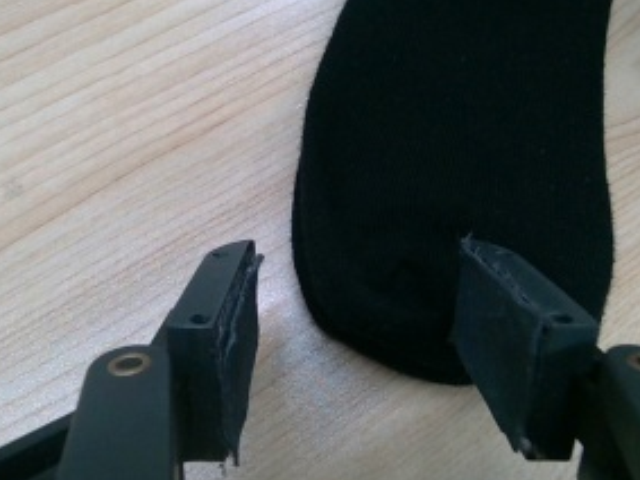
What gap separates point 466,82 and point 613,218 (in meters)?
0.06

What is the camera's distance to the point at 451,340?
102 mm

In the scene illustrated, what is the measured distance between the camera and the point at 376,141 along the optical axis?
0.13 meters

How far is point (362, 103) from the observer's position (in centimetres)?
14.0

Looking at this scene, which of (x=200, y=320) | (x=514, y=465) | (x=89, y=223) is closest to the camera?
(x=200, y=320)

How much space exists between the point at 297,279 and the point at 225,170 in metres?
0.04

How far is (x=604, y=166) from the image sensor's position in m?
0.14

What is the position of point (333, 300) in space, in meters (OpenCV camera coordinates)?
(0.003, 0.014, 0.117)

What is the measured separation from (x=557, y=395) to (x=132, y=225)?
0.358 ft

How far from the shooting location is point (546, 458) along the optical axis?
0.07 metres

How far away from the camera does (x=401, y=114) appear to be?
0.14 meters

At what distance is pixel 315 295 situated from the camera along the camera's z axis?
0.12 m

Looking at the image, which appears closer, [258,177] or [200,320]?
[200,320]

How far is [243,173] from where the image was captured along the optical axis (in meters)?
0.14

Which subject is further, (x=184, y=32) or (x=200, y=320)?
(x=184, y=32)

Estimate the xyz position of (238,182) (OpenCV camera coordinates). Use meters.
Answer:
(-0.023, -0.016, 0.140)

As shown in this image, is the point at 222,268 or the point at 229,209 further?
the point at 229,209

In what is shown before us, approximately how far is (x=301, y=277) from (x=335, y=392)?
0.03 metres

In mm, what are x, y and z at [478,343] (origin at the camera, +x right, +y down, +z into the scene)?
(28, 18, 87)

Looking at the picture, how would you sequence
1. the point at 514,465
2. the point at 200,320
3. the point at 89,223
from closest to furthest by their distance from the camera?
the point at 200,320 → the point at 514,465 → the point at 89,223

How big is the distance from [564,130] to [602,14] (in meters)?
0.06

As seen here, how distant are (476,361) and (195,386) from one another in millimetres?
49

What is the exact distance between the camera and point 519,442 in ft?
0.24
